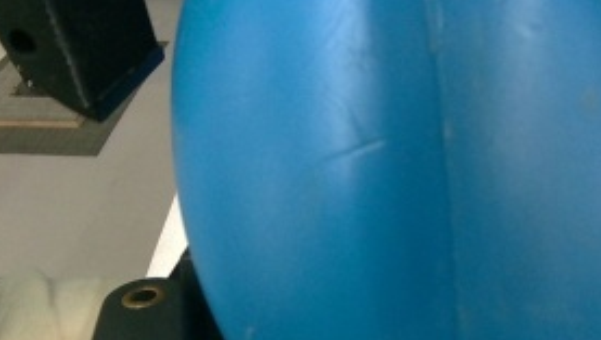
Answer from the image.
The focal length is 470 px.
I need to know if pixel (x=142, y=159) is closer than 0.61 meters to the camera. Yes or no?
no
Give the depth of pixel (x=176, y=308) relative to the camera. Give it in metres. Tell me briefly.
Roughly 0.078 meters from the viewpoint.
how far is it pixel (x=107, y=325) to pixel (x=146, y=202)
Give it in metres. Tell me briefly.
Roughly 1.243 meters.
Which of the two, pixel (x=139, y=221) or pixel (x=185, y=94), is further from the camera? Tell me briefly.
Pixel (x=139, y=221) is farther.
What's the 3D distance pixel (x=139, y=221) to pixel (x=185, y=94), in metres? Tell me briefly.
About 1.223 meters.
Distance of pixel (x=176, y=308) relative to pixel (x=142, y=159), in metres? Tell me briefly.
1.377 meters or so.
Which is nearest the camera out of pixel (x=146, y=202) and pixel (x=328, y=260)? Tell me briefly.
Pixel (x=328, y=260) is nearer.
